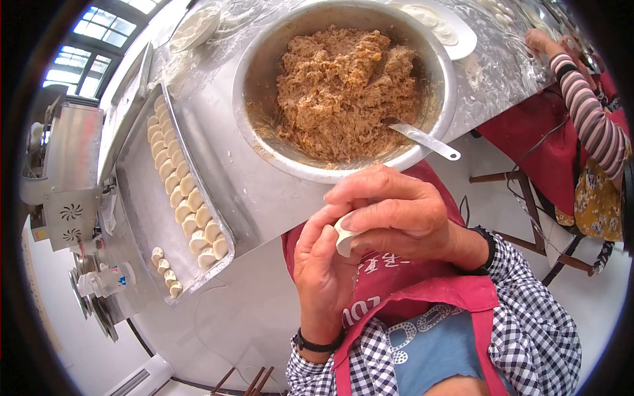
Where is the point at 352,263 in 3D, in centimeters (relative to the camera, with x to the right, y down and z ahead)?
(2.5, 6.2, 21.4)

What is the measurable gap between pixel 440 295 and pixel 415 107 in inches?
9.55

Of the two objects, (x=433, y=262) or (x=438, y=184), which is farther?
(x=438, y=184)

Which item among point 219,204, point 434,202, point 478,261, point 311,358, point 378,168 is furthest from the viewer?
point 219,204

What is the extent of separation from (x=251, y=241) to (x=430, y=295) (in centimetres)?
28.5

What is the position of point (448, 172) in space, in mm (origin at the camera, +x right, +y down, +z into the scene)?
(551, -155, 812)

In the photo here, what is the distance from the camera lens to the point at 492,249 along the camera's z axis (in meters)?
0.200

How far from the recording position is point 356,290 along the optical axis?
0.269m

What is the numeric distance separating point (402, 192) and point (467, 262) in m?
0.137

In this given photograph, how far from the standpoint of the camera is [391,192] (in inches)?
5.85

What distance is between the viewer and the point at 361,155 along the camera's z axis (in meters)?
0.268

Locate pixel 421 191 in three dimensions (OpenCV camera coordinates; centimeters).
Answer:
(7.3, -1.1, 15.0)

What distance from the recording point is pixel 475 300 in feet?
0.495

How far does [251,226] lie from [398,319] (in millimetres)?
268

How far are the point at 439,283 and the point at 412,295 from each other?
36 mm

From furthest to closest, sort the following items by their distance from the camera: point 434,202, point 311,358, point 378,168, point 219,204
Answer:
point 219,204 > point 311,358 > point 378,168 > point 434,202

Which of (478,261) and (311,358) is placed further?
(311,358)

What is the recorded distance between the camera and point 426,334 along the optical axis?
0.170m

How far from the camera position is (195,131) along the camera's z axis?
0.341m

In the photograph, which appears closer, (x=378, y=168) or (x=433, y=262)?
(x=378, y=168)

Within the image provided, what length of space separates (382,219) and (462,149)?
2.874 ft

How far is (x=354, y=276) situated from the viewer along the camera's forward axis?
0.699ft

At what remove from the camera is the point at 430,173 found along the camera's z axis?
0.360 m
